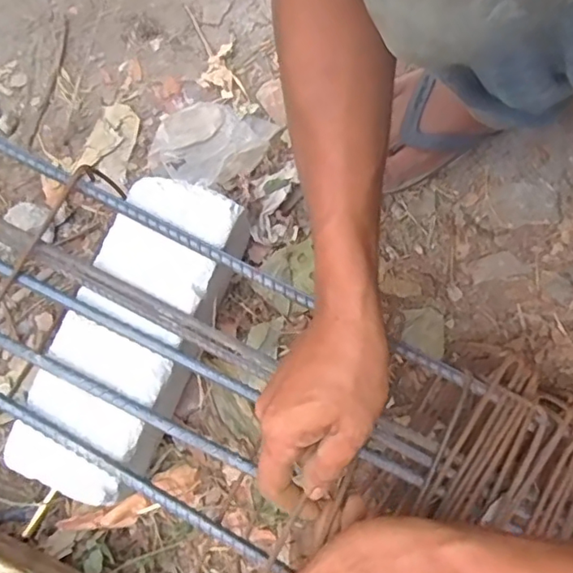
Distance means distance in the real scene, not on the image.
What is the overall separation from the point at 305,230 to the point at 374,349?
248mm

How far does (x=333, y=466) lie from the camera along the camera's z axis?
35.6 centimetres

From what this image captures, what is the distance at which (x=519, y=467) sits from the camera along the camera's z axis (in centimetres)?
42.2

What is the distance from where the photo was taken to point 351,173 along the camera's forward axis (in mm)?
353

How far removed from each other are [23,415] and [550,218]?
1.724ft

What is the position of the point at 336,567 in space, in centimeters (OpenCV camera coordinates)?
(3.0, 17.0, 33.7)

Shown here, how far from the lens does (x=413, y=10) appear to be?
0.221 meters

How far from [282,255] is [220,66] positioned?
0.721 feet

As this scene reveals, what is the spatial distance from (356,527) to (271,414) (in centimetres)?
8.7

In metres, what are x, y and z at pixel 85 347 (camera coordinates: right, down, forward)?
(-0.168, 0.051, 0.465)

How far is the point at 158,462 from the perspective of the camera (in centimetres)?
52.0

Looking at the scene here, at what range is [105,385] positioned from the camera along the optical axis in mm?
451

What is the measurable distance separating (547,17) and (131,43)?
543 mm

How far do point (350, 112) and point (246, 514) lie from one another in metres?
0.367

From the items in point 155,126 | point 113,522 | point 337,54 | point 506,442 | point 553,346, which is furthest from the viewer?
point 155,126

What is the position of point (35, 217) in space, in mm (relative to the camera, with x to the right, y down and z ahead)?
(-250, -68, 556)

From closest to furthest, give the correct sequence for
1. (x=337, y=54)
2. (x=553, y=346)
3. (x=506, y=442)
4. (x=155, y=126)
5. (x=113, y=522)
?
(x=337, y=54) < (x=506, y=442) < (x=113, y=522) < (x=553, y=346) < (x=155, y=126)

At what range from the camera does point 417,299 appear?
56.2 centimetres

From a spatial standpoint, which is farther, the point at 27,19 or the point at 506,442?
the point at 27,19

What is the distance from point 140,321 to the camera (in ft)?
1.498

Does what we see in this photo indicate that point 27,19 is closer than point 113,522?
No

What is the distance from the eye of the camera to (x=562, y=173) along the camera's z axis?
584mm

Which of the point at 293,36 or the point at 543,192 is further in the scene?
the point at 543,192
